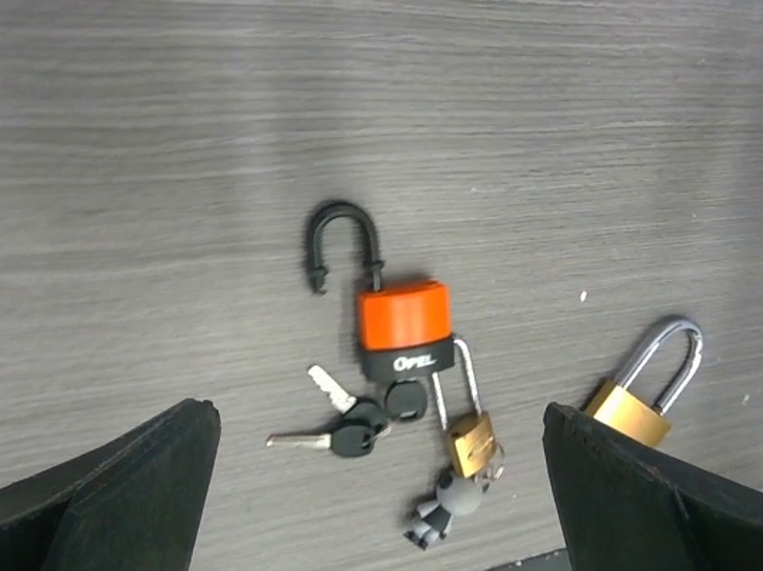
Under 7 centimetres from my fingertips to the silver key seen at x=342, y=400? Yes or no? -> No.
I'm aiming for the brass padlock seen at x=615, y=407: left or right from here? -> Right.
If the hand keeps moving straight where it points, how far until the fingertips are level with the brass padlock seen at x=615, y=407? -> 4.1 inches.
